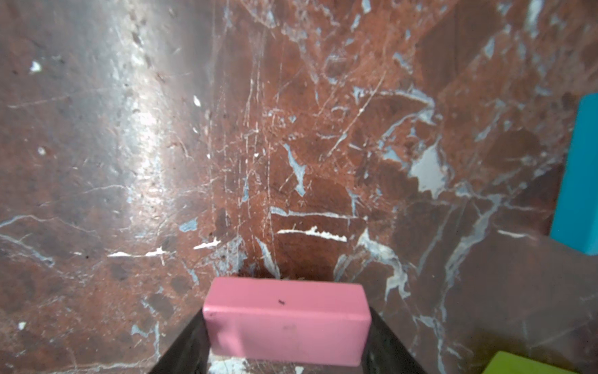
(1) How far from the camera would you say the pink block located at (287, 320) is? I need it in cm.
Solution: ~8.2 centimeters.
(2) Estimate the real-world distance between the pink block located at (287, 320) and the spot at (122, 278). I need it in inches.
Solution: ~3.3 inches.
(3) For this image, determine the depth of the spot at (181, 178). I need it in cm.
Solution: ~9.3 centimeters.
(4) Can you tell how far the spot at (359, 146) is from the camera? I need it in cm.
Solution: ~9.6 centimeters.
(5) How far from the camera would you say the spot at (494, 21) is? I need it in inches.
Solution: ~3.4 inches.
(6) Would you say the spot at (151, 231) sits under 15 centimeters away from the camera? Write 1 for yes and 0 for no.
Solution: 1
